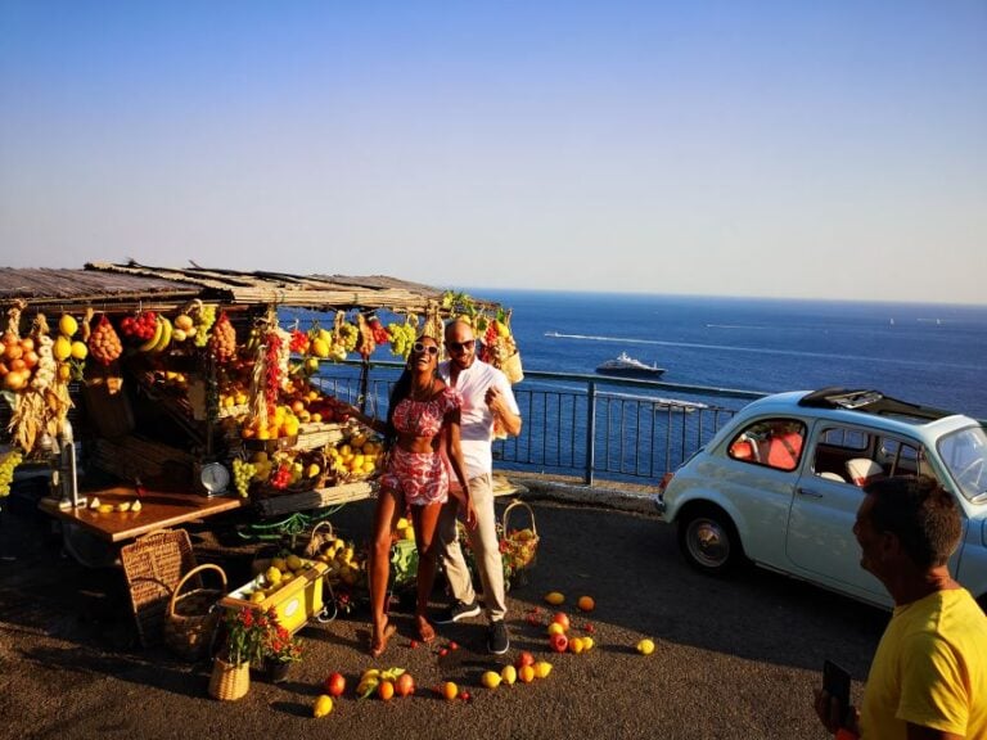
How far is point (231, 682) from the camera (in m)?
4.72
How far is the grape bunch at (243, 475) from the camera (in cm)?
653.1
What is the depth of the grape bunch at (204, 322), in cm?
594.1
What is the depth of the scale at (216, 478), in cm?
649.2
